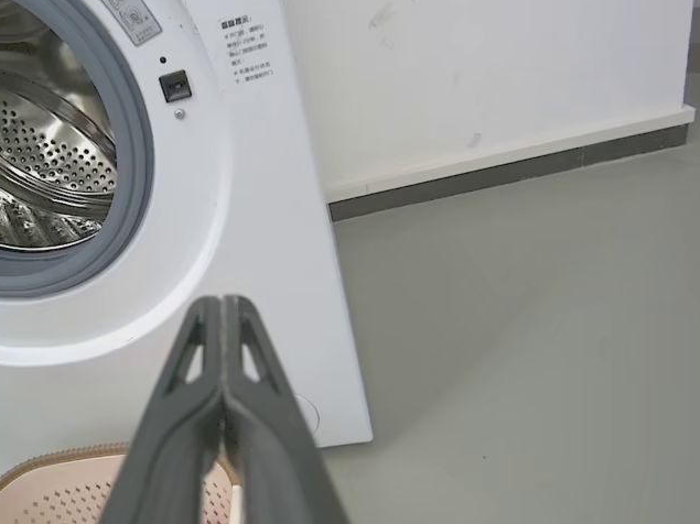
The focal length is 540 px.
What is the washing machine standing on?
A smooth grey floor
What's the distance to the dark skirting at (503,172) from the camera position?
117.4 centimetres
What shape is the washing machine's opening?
Round
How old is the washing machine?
The photo can't show how old the washing machine is.
